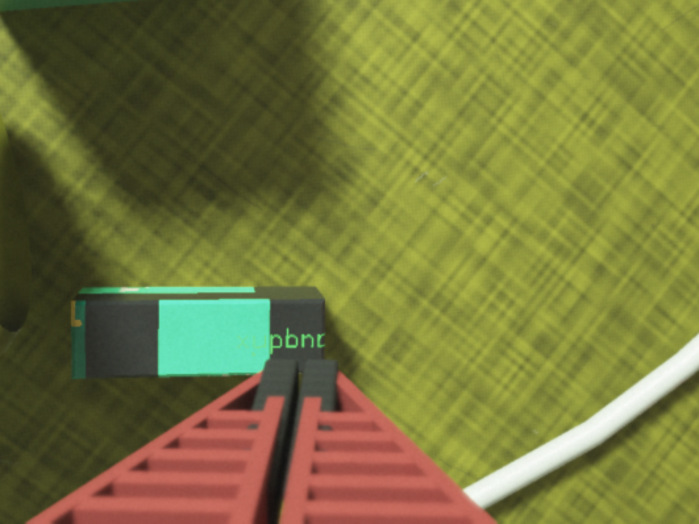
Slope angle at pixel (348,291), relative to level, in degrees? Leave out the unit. 0
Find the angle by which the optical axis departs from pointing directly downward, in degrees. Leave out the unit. 12
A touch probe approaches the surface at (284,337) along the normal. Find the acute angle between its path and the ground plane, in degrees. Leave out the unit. 90
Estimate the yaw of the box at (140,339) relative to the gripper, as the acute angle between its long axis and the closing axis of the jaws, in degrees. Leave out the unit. 1
